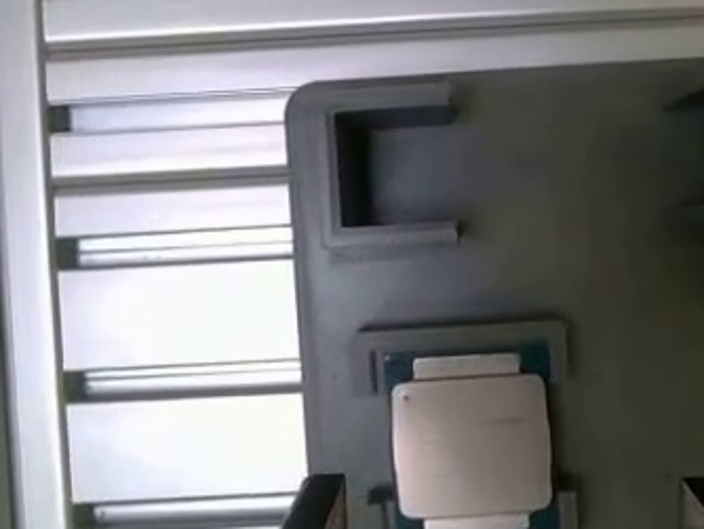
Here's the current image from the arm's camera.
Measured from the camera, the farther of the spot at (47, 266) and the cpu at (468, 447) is the spot at (47, 266).
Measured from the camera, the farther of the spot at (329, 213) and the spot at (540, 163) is the spot at (540, 163).
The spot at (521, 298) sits 23 cm from the camera.
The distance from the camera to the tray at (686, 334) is 23 cm.
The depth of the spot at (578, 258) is 23 cm.
